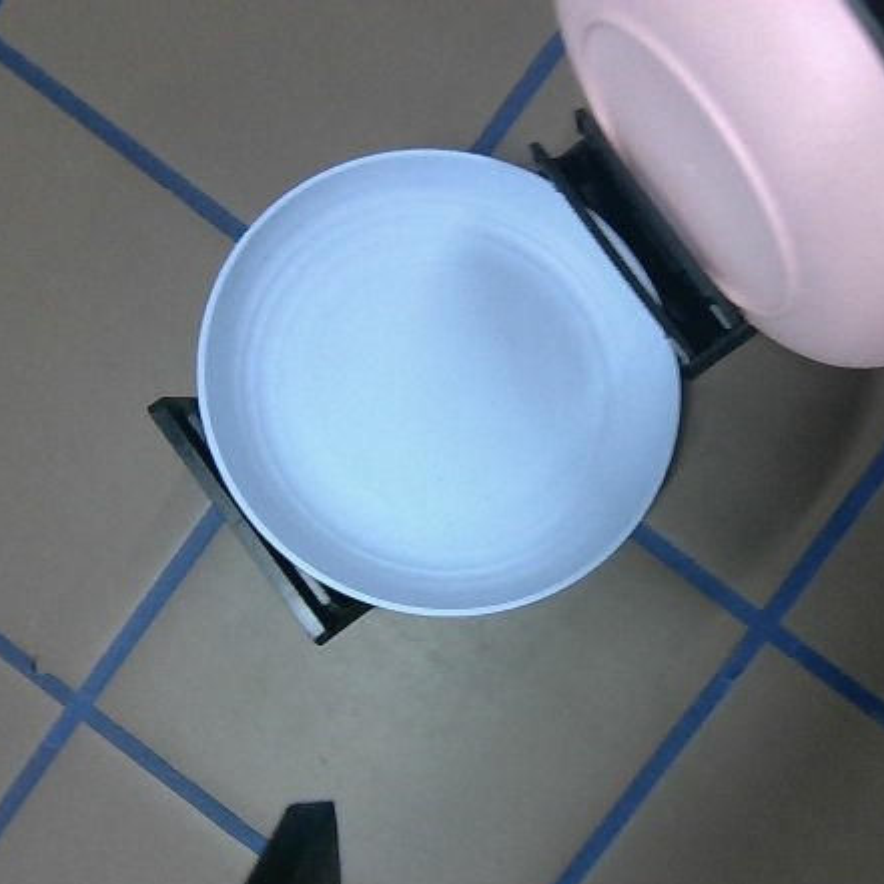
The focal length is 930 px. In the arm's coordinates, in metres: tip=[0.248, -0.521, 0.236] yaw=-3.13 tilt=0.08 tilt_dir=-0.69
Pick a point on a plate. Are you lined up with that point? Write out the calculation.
Plate: pixel (439, 389)
Where the gripper would land: (608, 586)
Error right in the picture ≈ -0.071 m
Error up in the picture ≈ 0.085 m
Picture right, in the arm's axes = (cos(yaw), sin(yaw)) = (cos(-3.13), sin(-3.13)) = (-1.000, -0.012)
Picture up, in the arm's axes = (-sin(yaw), cos(yaw)) = (0.012, -1.000)
Move = error right × picture right + error up × picture up = -0.071 × (-1.000, -0.012) + 0.085 × (0.012, -1.000) = (0.072, -0.084) m
Goal = tip + move = (0.248, -0.521) + (0.072, -0.084) = (0.320, -0.605) m
Distance to move = √(0.072² + (-0.084)²) = 0.111 m
Lined up (within 0.02 m)? 0.111 ≥ 0.02, so no
